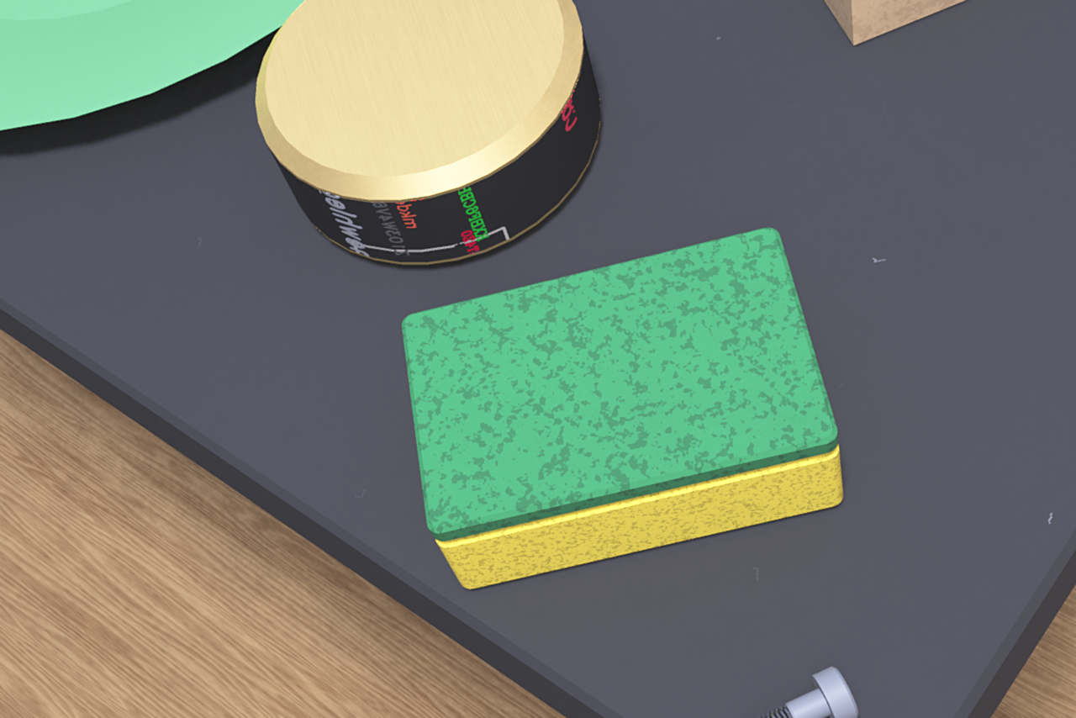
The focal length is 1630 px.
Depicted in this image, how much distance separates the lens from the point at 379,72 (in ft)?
1.331

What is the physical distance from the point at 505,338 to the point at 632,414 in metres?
0.036

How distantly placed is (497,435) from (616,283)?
4.5 centimetres

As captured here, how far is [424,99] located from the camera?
0.398 metres

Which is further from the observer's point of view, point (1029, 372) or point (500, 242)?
point (500, 242)

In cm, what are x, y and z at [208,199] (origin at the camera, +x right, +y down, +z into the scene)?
(-9.0, -4.3, 44.2)

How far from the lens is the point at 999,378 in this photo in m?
0.367

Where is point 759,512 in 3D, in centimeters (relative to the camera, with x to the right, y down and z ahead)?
(4.8, 3.3, 35.3)

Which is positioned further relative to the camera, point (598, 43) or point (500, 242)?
point (598, 43)

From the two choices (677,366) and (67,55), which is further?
(67,55)

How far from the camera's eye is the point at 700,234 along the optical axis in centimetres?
40.4

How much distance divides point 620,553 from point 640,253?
3.26 inches

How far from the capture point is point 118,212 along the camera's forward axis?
44.6cm

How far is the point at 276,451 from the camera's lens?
395 mm

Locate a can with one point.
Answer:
(429, 120)

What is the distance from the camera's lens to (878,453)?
0.363 m

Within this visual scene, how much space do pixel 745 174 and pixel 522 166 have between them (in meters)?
0.059

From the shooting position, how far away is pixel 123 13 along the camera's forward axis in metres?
0.479
